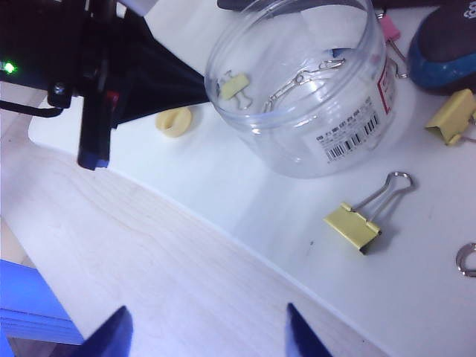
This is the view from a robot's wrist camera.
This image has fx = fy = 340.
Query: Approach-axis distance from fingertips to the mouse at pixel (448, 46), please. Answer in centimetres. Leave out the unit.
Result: 11.8
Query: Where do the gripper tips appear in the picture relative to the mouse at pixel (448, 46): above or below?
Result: below
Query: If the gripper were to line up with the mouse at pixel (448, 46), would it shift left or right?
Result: right
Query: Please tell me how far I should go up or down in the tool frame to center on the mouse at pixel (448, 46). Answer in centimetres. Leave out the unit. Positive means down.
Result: -4.9
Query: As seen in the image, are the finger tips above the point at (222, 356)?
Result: yes
